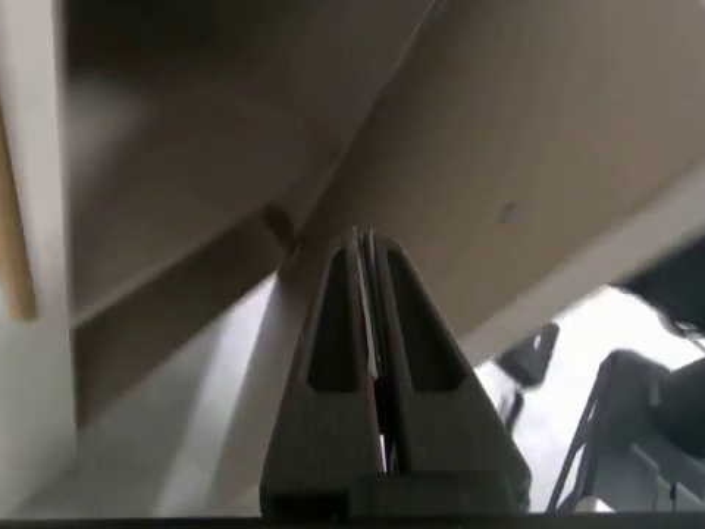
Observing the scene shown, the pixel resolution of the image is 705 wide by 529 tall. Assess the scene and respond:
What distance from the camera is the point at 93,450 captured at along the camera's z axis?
2.086ft

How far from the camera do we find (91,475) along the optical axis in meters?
0.622

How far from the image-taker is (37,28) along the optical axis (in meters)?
0.147

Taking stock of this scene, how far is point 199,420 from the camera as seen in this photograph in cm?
73.2

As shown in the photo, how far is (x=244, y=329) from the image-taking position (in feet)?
2.764

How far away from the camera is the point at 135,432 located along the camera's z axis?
2.212 ft

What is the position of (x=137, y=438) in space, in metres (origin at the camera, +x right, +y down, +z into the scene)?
(-0.311, 0.252, 0.672)

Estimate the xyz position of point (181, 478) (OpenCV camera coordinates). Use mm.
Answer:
(-250, 312, 681)

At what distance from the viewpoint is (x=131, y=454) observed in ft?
2.163

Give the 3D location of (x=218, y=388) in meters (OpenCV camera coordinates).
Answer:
(-0.220, 0.203, 0.772)

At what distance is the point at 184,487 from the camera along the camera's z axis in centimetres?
67.9

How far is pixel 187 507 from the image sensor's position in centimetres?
66.9
